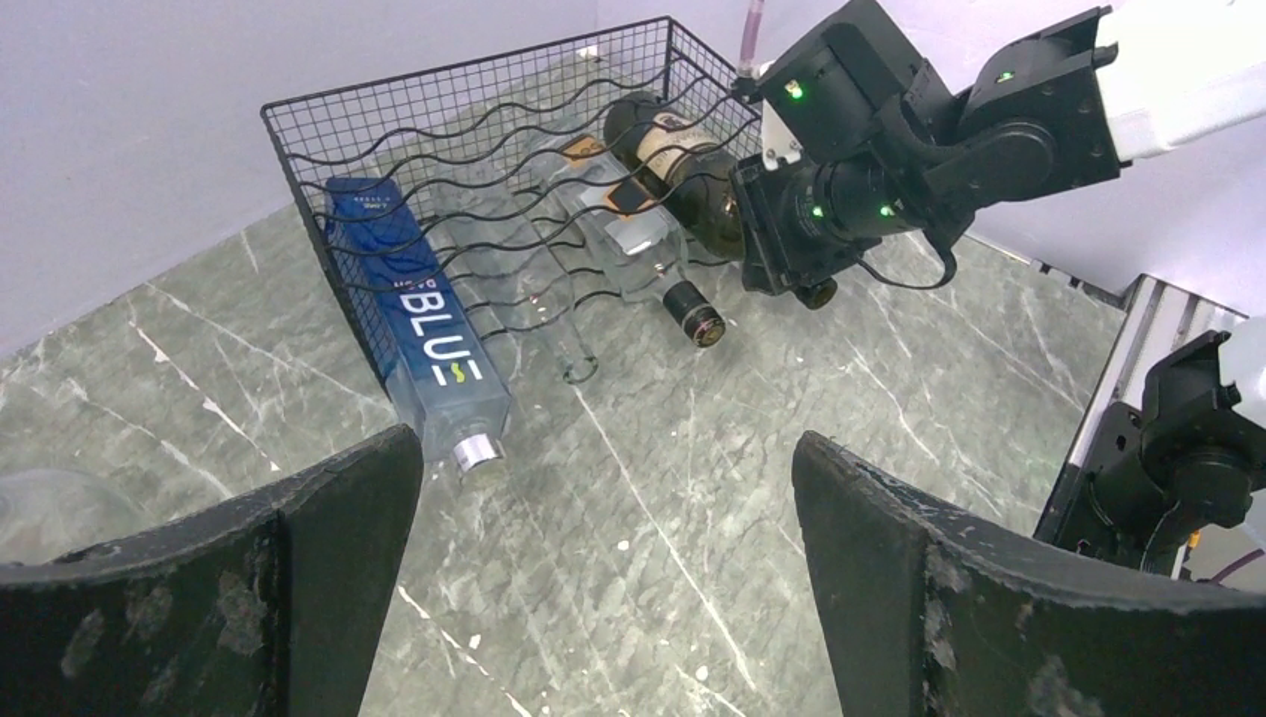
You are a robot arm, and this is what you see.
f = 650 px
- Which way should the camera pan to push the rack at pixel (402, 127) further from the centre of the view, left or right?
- Right
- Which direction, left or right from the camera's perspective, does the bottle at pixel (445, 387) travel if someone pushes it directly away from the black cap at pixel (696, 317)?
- Left
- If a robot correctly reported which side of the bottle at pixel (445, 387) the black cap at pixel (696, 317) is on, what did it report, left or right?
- Right
